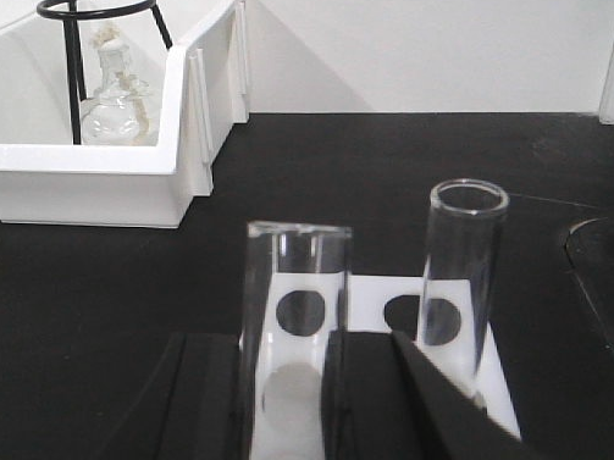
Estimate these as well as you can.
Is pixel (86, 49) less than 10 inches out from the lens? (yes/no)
No
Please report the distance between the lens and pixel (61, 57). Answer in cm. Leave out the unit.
49.7
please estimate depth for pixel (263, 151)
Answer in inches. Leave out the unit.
19.8
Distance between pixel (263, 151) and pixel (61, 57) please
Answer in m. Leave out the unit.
0.184
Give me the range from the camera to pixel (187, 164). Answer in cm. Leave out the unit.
39.8
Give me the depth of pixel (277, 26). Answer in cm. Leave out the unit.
53.8
